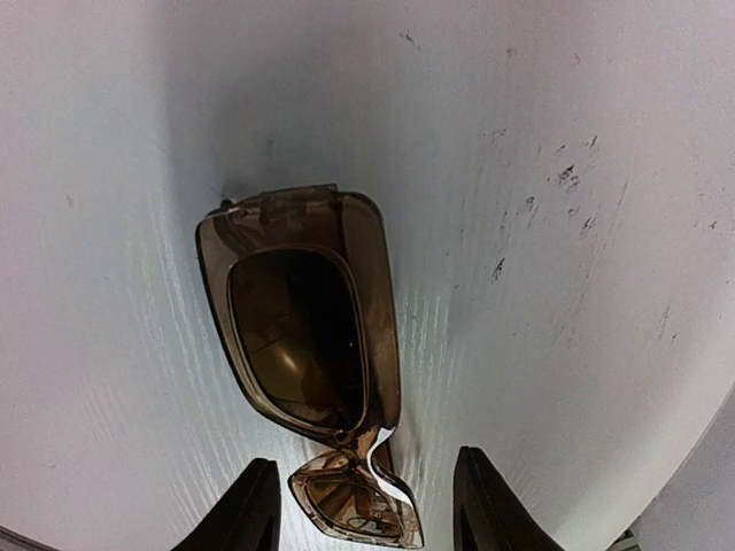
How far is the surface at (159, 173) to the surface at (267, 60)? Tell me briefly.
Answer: Estimated: 0.042 m.
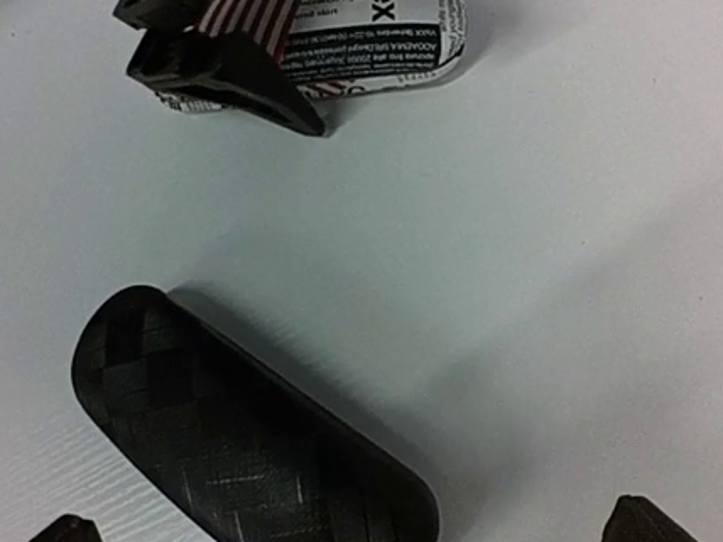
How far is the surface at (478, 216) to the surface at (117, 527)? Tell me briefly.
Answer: Estimated: 0.207 m.
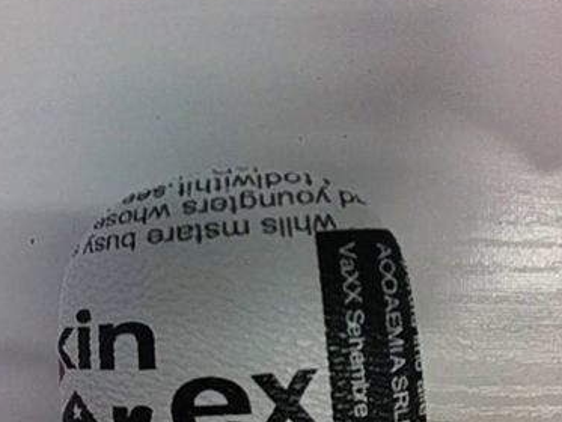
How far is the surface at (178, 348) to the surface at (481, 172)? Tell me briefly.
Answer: Estimated: 0.075 m.
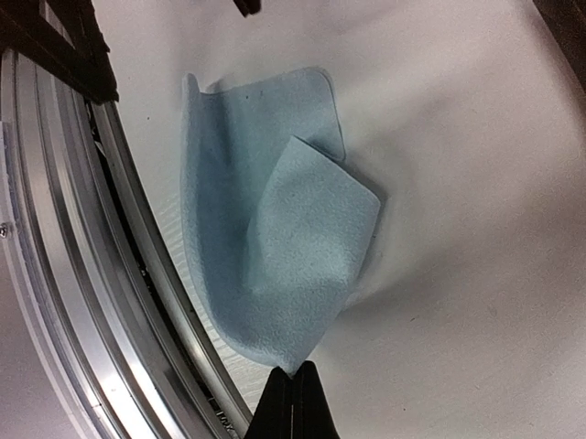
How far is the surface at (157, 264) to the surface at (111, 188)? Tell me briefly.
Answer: Estimated: 0.049 m.
